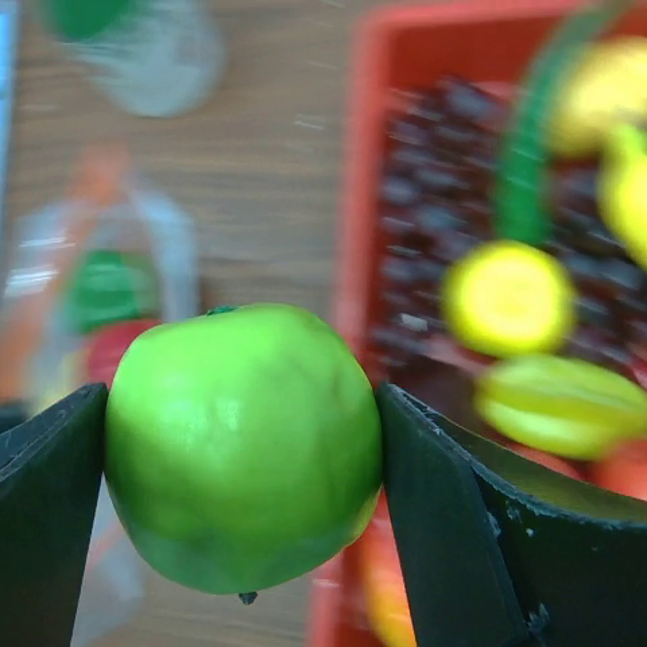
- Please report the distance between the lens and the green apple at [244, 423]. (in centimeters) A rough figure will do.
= 11
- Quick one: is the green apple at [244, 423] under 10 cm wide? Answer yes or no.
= yes
